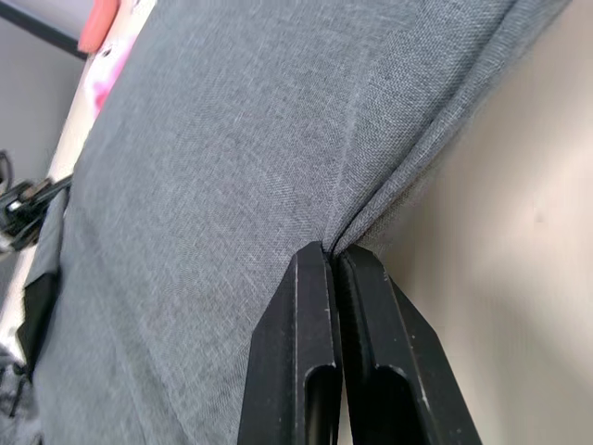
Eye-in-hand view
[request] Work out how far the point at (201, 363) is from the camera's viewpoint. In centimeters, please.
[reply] Approx. 11.4cm
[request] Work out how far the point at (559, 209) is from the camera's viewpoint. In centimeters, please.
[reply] Approx. 9.9cm
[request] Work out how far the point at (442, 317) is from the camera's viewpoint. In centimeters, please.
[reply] Approx. 11.1cm
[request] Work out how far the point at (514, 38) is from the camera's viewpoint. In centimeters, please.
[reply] Approx. 7.6cm
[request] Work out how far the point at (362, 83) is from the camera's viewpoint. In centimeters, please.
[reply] Approx. 9.5cm
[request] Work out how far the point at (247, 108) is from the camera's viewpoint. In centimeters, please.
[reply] Approx. 12.9cm
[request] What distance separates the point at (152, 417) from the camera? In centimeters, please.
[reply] Approx. 12.8cm
